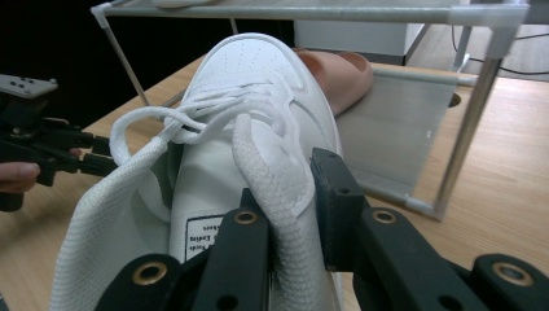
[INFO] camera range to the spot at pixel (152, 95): 59.3 centimetres.
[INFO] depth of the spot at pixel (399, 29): 159.3 centimetres.
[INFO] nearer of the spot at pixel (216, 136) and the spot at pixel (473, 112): The spot at pixel (216, 136).
